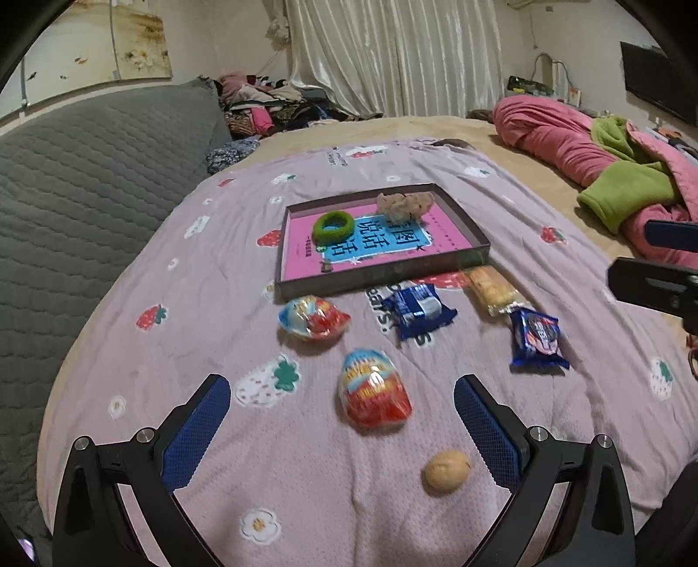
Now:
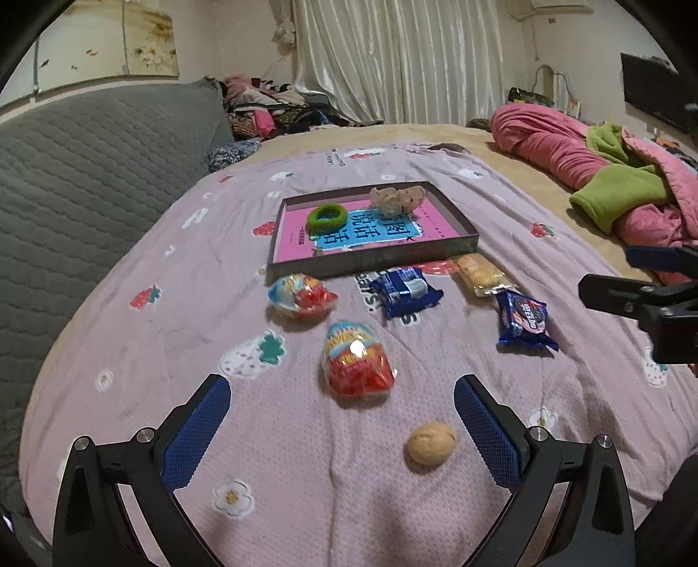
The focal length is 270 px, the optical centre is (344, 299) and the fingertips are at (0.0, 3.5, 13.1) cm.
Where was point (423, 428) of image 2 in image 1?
[440, 456]
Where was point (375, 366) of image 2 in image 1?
[393, 398]
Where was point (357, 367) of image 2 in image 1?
[375, 400]
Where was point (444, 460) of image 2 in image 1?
[460, 485]
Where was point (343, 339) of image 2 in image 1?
[361, 372]
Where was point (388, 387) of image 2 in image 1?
[405, 417]
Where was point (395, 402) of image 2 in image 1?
[411, 428]
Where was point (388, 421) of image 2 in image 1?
[406, 447]
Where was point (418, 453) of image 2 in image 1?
[435, 480]
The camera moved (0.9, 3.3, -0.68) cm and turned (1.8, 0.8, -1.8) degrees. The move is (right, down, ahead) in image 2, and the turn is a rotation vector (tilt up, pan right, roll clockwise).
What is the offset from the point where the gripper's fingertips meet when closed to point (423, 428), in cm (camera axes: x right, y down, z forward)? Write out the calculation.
Same point in image 1: (440, 456)
Lens distortion: too large to triangulate
Estimated depth ≈ 17.0 cm
Right of the camera ≈ 5.6 cm
Down from the camera ≈ 9.2 cm
From the fingertips = (right, down, depth) − fingertips = (5.6, 9.2, 17.0) − (0.0, 3.5, 13.1) = (5.6, 5.7, 3.9) cm
Between the fingers? no
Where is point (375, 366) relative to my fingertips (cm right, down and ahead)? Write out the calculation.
Same point in image 1: (393, 398)
Lens distortion: too large to triangulate
Estimated depth ≈ 20.4 cm
Right of the camera = (x − centre x) × depth ÷ focal length = (375 − 344) × 20.4 ÷ 270 = 2.3 cm
Down from the camera = (y − centre y) × depth ÷ focal length = (366 − 299) × 20.4 ÷ 270 = 5.1 cm
From the fingertips = (right, down, depth) − fingertips = (2.3, 5.1, 20.4) − (0.0, 3.5, 13.1) = (2.3, 1.6, 7.3) cm
Between the fingers? no
